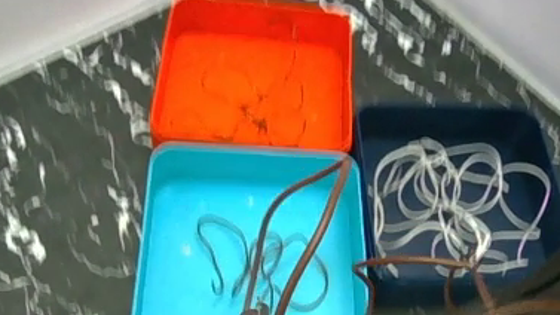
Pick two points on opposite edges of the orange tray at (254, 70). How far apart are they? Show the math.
Actual span ≈ 20.1 cm
Opposite edges: (159, 68), (351, 75)
Span in the image = √((351 - 159)² + (75 - 68)²) = 192 px
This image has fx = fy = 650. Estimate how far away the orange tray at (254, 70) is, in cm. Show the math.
Distance = focal length · actual span / span in the image = 650 · 20.1 / 192 = 68.0 cm
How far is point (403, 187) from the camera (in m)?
0.63
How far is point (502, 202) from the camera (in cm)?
63.0
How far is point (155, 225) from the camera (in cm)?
58.6
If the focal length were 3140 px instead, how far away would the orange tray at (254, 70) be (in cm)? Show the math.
Distance = focal length · actual span / span in the image = 3140 · 20.1 / 192 = 328.7 cm
